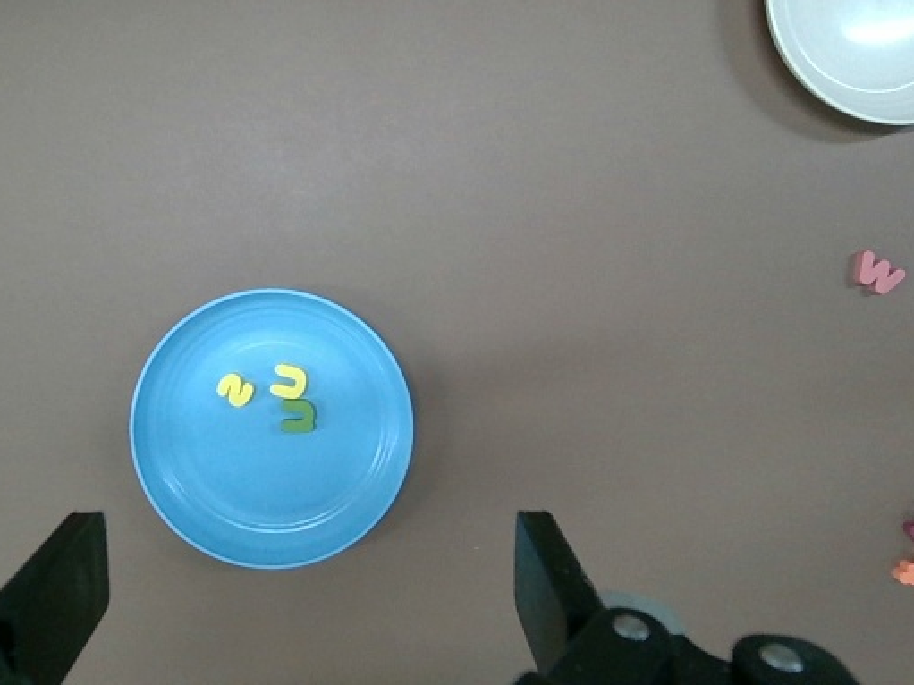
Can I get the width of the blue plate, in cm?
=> Close to 19.7 centimetres.
